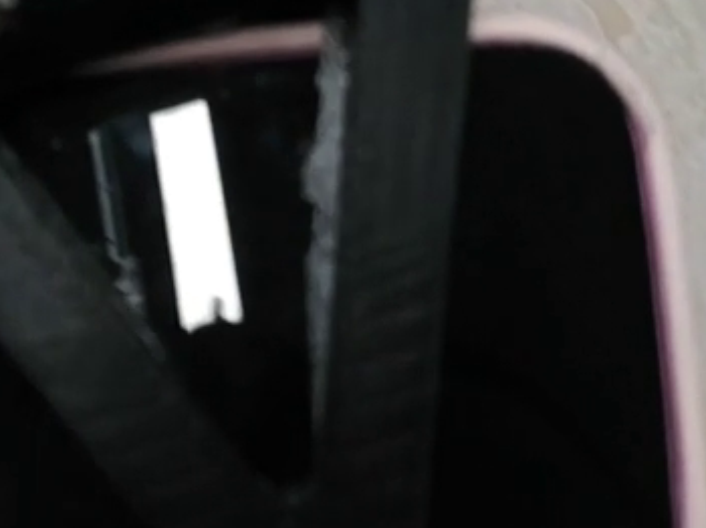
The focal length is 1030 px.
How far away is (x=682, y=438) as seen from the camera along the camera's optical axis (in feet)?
0.317

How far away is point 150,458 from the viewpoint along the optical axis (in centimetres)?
8.5

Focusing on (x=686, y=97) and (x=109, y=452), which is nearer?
(x=109, y=452)

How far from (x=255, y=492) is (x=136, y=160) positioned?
0.033 m

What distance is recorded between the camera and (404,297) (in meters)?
0.087

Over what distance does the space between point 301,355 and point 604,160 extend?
3.5 centimetres

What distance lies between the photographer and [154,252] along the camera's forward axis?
0.094 metres

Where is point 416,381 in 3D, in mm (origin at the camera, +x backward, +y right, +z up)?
(-88, 5, -10)

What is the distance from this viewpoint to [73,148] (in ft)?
0.308

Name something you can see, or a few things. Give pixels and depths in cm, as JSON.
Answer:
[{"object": "phone", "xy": [519, 454], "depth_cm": 9.6}]

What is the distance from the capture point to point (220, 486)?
0.086 m

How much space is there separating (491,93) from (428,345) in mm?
27

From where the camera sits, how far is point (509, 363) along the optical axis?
3.81 inches

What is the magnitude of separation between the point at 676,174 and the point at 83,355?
1.274 feet

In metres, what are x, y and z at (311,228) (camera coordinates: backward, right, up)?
(-0.094, -0.004, 0.003)

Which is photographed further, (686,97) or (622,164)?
(686,97)

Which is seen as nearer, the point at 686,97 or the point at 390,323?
the point at 390,323

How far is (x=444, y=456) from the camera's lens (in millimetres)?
95
